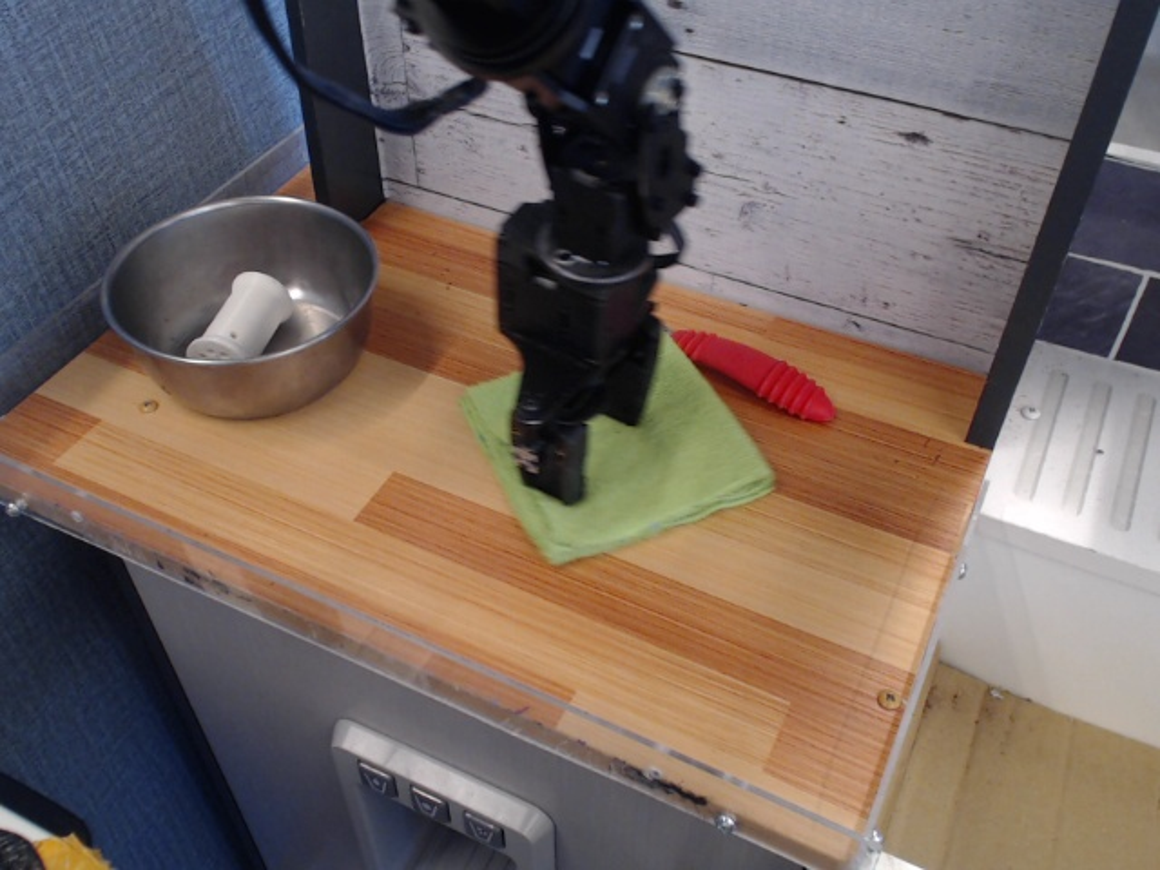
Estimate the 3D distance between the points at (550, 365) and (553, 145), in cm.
8.2
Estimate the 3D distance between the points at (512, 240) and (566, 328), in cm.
3.9
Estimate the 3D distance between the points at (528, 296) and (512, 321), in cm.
1.7
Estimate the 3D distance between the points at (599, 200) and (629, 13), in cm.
7.4
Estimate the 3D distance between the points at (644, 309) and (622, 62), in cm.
15.6
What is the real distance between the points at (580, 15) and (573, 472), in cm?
18.3
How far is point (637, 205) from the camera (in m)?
0.376
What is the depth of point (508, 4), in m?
0.258
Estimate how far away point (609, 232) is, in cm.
37.4
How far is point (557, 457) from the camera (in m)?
0.422
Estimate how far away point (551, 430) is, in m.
0.413
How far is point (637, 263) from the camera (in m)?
0.387
